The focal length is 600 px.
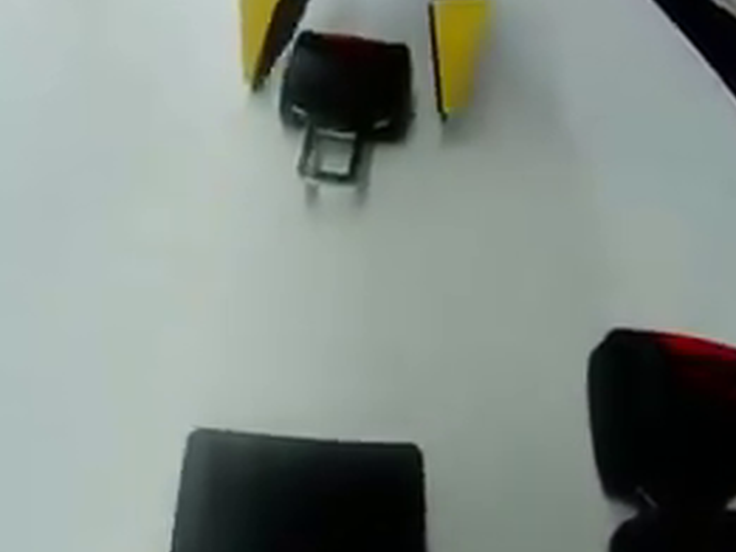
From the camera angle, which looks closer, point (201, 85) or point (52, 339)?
point (52, 339)

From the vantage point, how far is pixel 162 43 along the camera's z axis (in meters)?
0.274

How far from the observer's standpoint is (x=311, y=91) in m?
0.220

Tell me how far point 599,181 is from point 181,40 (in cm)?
20.9

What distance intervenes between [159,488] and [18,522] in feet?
0.127

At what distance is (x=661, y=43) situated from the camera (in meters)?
0.372

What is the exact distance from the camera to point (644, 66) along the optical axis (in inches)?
13.23

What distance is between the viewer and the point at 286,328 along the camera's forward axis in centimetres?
17.1

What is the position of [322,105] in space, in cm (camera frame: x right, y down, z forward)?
(-1.6, -6.5, 22.0)

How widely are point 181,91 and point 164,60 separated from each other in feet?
0.106

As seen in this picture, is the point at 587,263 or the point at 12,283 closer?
the point at 12,283

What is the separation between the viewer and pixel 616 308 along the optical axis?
196 millimetres

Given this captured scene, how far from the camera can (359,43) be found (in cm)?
23.2

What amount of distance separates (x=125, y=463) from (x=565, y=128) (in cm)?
23.2

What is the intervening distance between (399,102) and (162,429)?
153 mm

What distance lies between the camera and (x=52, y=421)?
0.141m

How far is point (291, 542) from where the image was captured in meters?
0.104

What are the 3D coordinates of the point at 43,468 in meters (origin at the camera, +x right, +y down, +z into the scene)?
(-0.083, 0.049, 0.132)

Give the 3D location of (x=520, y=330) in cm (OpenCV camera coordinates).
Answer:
(4.8, 1.6, 18.3)

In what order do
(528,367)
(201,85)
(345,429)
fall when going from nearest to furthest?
(345,429) → (528,367) → (201,85)

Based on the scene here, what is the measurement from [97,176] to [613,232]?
198 mm

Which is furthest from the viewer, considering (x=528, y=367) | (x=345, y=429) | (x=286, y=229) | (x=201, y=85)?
(x=201, y=85)

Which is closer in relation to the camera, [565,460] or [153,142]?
[565,460]
